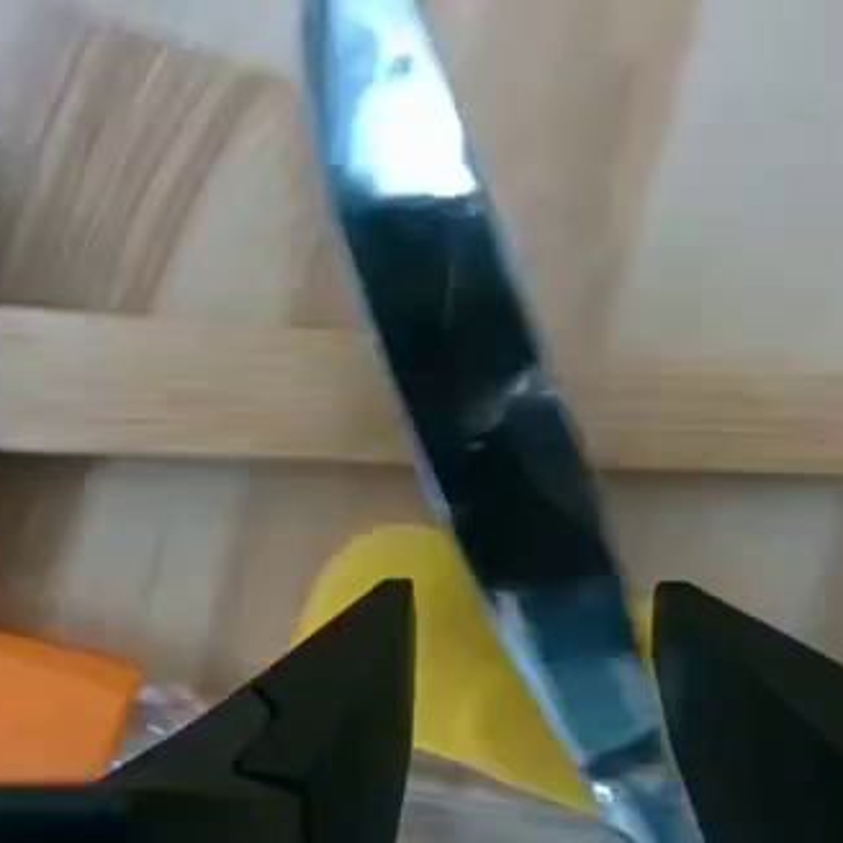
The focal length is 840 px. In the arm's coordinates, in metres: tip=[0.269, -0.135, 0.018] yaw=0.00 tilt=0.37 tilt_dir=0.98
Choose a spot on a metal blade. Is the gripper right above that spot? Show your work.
Metal blade: pixel (469, 409)
Going straight down, the gripper lands at: (539, 615)
Error right in the picture ≈ -0.011 m
Error up in the picture ≈ 0.026 m
Picture right, in the arm's axes = (cos(yaw), sin(yaw)) = (cos(0.00), sin(0.00)) = (1.000, 0.000)
Picture up, in the arm's axes = (-sin(yaw), cos(yaw)) = (0.000, 1.000)
Move = error right × picture right + error up × picture up = -0.011 × (1.000, 0.000) + 0.026 × (0.000, 1.000) = (-0.011, 0.026) m
New position = tip + move = (0.269, -0.135) + (-0.011, 0.026) = (0.258, -0.109) m
Length of the move = √((-0.011)² + 0.026²) = 0.028 m
Lined up (within 0.02 m)? 0.028 ≥ 0.02, so no
